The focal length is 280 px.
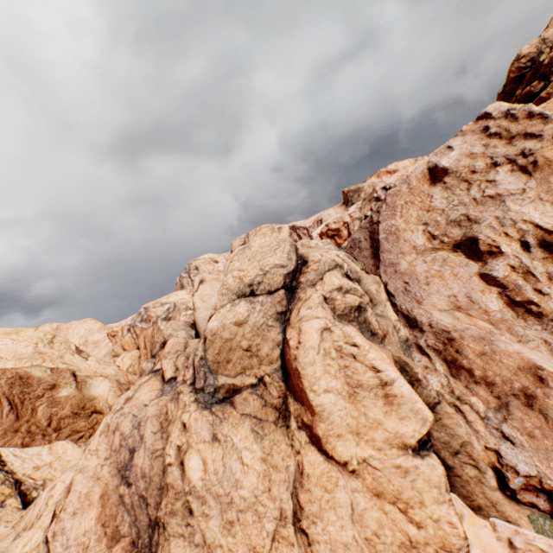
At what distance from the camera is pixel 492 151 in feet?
22.9

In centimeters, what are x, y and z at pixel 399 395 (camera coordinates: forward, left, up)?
(445, -198, -191)

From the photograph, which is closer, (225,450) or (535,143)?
(225,450)

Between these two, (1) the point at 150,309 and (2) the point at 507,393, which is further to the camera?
(1) the point at 150,309

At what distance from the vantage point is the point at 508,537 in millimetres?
4562

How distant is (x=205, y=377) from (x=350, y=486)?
4102 mm

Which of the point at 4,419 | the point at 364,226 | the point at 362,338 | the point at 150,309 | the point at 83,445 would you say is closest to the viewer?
the point at 362,338

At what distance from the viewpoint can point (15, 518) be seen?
17000 millimetres

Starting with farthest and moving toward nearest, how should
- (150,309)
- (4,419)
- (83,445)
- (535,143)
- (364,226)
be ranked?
(150,309)
(83,445)
(4,419)
(364,226)
(535,143)

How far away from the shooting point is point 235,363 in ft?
23.2

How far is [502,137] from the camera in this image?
22.8ft

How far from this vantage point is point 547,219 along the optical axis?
5.71m

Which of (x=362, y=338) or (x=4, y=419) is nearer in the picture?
(x=362, y=338)

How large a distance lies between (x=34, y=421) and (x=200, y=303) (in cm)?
2734

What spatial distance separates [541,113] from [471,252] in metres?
3.57

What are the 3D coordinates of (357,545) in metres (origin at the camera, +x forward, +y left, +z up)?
(4.16, -1.22, -4.05)

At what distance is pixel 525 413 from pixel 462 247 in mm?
3611

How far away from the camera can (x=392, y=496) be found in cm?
415

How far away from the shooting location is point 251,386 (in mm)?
6914

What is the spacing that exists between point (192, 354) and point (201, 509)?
3582 mm

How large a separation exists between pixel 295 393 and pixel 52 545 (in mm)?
5896

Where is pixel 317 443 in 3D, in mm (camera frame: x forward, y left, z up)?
(5062, -751, -3061)

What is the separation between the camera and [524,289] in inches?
225
